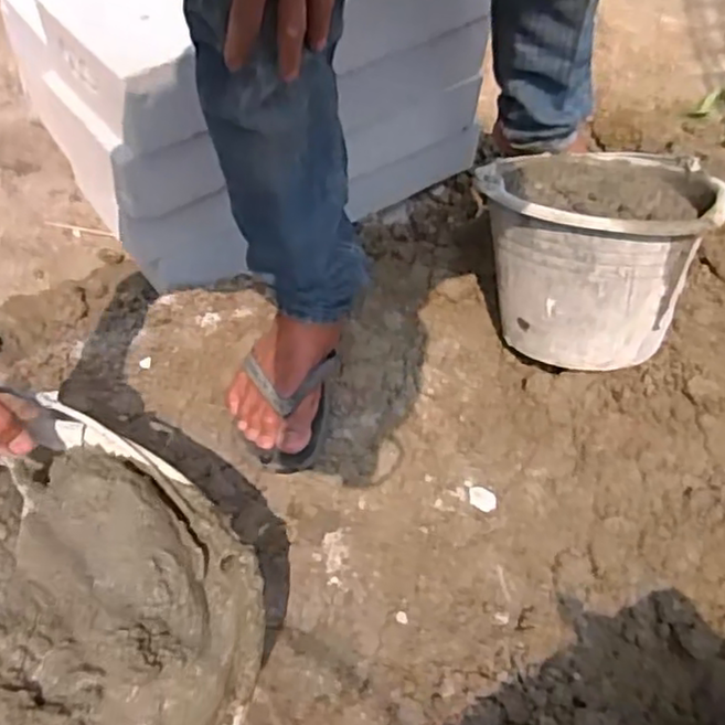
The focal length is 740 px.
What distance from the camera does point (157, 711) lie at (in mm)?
476

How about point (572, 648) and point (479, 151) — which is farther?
point (479, 151)

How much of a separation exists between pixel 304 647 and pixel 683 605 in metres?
0.342

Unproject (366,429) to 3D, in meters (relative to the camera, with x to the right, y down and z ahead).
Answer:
(0.005, 0.073, 0.808)

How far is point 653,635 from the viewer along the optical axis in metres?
0.665

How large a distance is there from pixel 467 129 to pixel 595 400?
508 millimetres

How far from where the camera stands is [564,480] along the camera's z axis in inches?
30.87

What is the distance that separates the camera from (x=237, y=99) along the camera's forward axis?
1.934 ft

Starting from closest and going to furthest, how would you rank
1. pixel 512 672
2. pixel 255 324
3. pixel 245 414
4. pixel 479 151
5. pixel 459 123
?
1. pixel 512 672
2. pixel 245 414
3. pixel 255 324
4. pixel 459 123
5. pixel 479 151

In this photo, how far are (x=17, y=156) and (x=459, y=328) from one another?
2.402 feet

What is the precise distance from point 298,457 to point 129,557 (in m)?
0.291

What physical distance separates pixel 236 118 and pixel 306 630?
1.435 feet

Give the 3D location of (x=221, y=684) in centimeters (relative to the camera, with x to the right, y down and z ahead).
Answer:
(-9.1, 20.8, 48.2)

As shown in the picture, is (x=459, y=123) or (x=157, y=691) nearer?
(x=157, y=691)

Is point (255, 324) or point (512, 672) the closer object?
point (512, 672)

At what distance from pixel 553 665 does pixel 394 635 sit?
0.464 feet

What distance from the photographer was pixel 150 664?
47.6 centimetres

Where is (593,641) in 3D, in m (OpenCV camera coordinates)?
(0.207, 0.250, 0.666)

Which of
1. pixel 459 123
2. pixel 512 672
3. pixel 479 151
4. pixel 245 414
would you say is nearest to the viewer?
pixel 512 672

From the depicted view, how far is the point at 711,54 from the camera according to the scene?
1410mm

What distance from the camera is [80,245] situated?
108.0 centimetres

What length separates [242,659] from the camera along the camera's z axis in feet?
1.551

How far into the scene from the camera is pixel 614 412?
81.5cm
